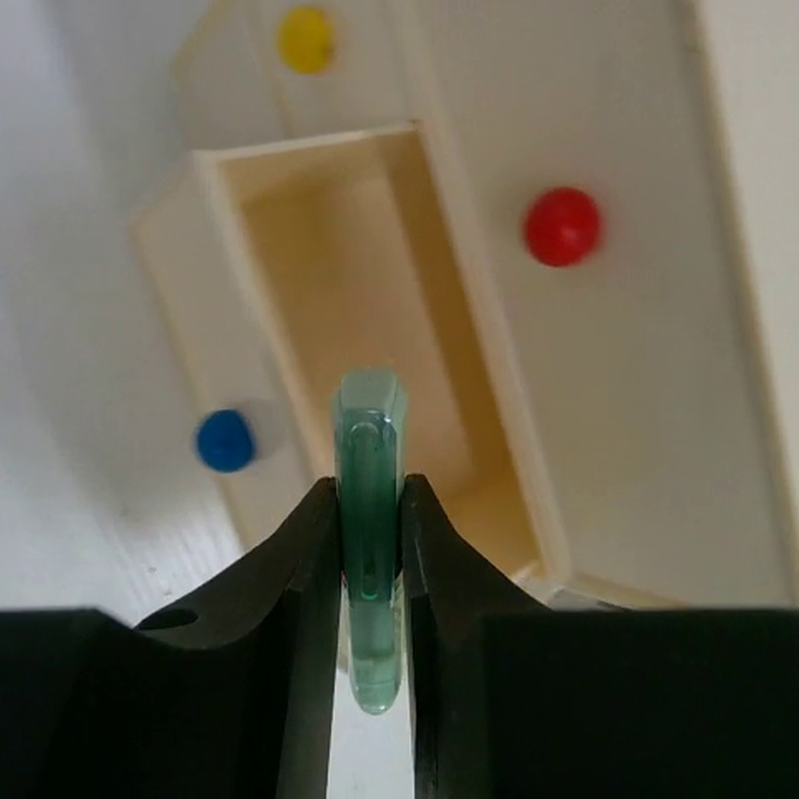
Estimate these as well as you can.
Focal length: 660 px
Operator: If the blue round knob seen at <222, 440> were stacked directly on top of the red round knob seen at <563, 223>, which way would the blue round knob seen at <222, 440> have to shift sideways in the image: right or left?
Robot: Right.
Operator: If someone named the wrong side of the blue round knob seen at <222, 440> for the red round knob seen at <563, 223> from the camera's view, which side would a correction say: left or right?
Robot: Right.
